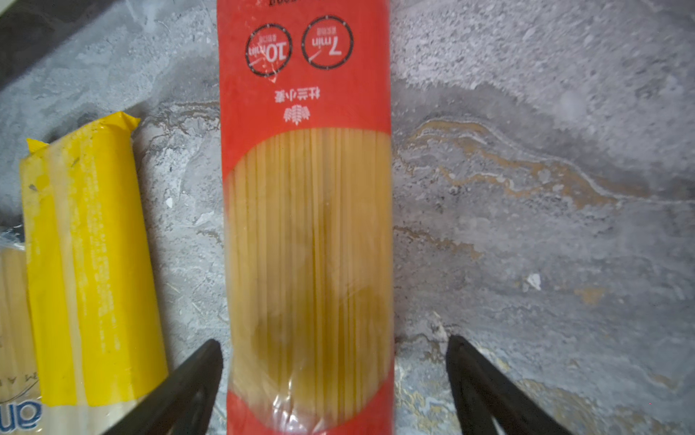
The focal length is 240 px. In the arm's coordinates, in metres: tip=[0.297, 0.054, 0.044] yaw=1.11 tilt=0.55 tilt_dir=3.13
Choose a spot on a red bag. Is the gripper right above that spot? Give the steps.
Red bag: pixel (308, 226)
Spot straight below the gripper: (327, 351)
Gap right in the picture ≈ -0.006 m
Gap up in the picture ≈ 0.046 m
Picture right, in the arm's axes = (cos(yaw), sin(yaw)) = (cos(1.11), sin(1.11)) = (0.445, 0.896)
Picture up, in the arm's axes = (-sin(yaw), cos(yaw)) = (-0.896, 0.445)
Move = gap right × picture right + gap up × picture up = -0.006 × (0.445, 0.896) + 0.046 × (-0.896, 0.445) = (-0.044, 0.015) m
Goal = tip + move = (0.297, 0.054) + (-0.044, 0.015) = (0.253, 0.069) m
Distance to move = √((-0.044)² + 0.015²) = 0.046 m
Lined up (within 0.02 m)? 0.046 ≥ 0.02, so no
